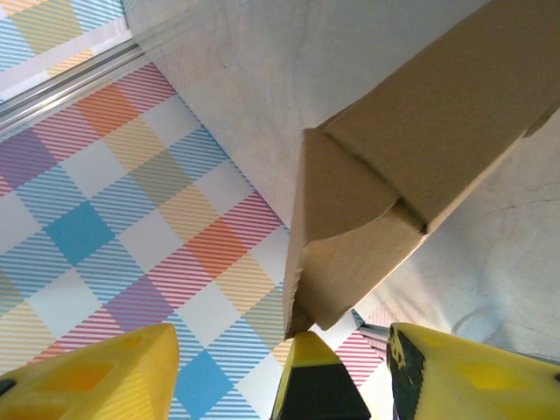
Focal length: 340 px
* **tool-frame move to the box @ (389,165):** right 30 mm, up 42 mm, forward 23 mm
